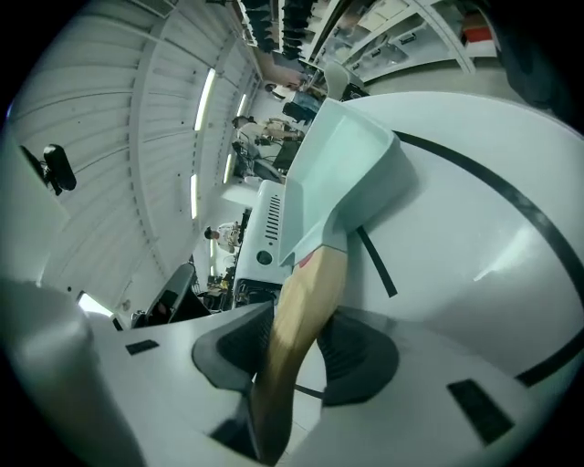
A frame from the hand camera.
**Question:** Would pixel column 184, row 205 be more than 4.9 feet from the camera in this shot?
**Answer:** Yep.

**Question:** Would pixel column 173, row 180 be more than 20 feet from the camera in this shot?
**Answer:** Nope.

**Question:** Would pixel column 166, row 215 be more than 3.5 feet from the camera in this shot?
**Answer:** Yep.

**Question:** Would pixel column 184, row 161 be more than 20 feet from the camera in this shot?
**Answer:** Nope.

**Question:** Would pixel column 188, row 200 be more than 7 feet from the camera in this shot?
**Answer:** Yep.

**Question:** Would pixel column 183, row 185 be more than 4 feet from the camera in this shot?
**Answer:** Yep.

